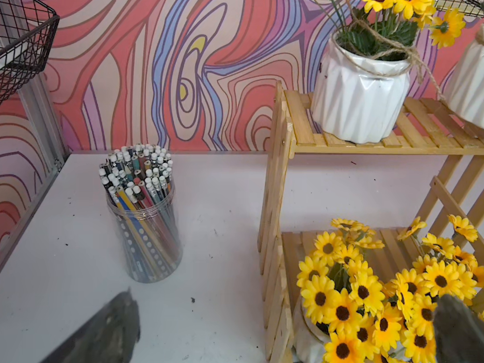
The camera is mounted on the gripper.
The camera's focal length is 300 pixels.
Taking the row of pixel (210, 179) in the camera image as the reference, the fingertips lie below it.
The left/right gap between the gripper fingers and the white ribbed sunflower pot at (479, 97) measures 19.7 cm right.
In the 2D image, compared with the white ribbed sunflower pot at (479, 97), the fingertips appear lower.
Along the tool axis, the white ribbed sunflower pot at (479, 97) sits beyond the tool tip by 21.9 cm.
